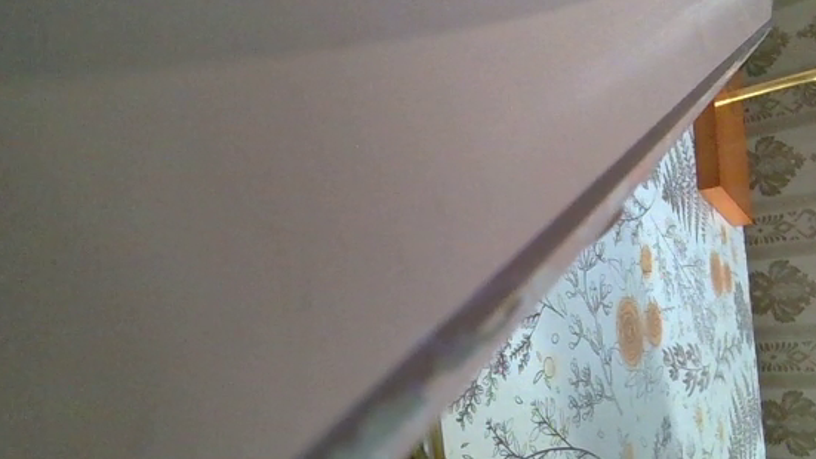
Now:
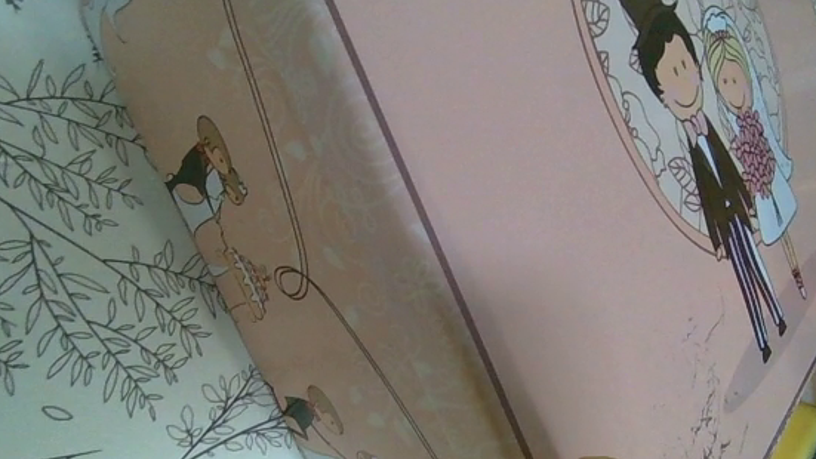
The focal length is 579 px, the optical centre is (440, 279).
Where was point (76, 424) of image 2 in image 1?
out of view
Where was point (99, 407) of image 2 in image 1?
out of view
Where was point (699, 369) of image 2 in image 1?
moved
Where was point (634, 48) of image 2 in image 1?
out of view
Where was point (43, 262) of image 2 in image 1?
out of view
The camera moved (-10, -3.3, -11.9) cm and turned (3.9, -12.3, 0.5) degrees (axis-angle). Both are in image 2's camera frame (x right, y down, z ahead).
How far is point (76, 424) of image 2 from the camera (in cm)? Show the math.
In image 1: out of view, so can't triangulate
Depth ≈ 12.4 cm
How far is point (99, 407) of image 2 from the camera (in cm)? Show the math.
In image 1: out of view, so can't triangulate
Depth ≈ 12.8 cm
